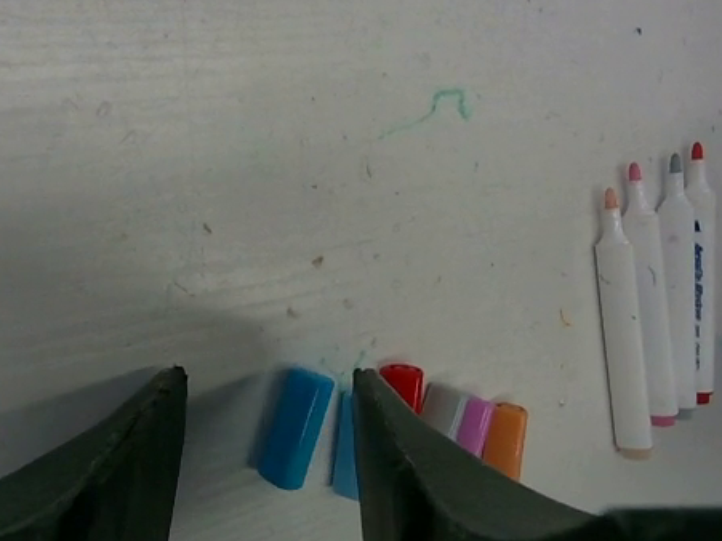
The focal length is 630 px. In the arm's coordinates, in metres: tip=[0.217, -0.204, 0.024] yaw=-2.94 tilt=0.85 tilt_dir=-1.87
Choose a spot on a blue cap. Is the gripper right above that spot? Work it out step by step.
Blue cap: at (296, 426)
Where the gripper would land: (247, 363)
Offset right in the image ≈ 0.011 m
Offset up in the image ≈ -0.017 m
Image right, in the arm's axes = (cos(yaw), sin(yaw)) = (cos(-2.94), sin(-2.94)) = (-0.980, -0.200)
Image up, in the arm's axes = (-sin(yaw), cos(yaw)) = (0.200, -0.980)
Move = offset right × image right + offset up × image up = 0.011 × (-0.980, -0.200) + (-0.017) × (0.200, -0.980) = (-0.014, 0.014) m
Goal = tip + move = (0.217, -0.204) + (-0.014, 0.014) = (0.203, -0.190) m
Distance to move = √((-0.014)² + 0.014²) = 0.01980 m
Lined up (within 0.02 m)? 0.01980 < 0.02, so yes
